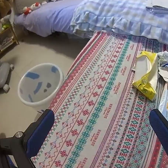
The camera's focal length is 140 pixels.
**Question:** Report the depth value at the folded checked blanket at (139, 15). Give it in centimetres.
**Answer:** The camera is 35.9 cm from the folded checked blanket at (139, 15).

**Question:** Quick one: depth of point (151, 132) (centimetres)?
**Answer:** Estimated at 21.3 cm.

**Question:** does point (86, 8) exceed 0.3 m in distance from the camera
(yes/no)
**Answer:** yes

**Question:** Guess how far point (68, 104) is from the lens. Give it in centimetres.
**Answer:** The camera is 30.5 cm from point (68, 104).

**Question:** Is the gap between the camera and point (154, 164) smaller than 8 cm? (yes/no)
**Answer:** no

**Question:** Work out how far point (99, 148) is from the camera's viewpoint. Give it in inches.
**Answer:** About 8.6 in from the camera.

